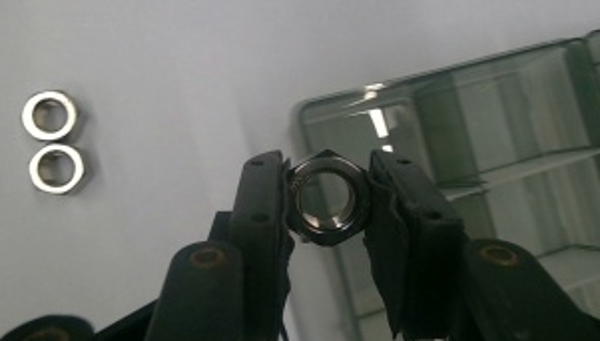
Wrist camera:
The estimated depth of the point at (x=220, y=158) from the camera is 19.9 cm.
The estimated depth of the point at (x=212, y=8) from the camera is 20.0 cm.
The estimated depth of the point at (x=120, y=236) from the camera is 19.0 cm.
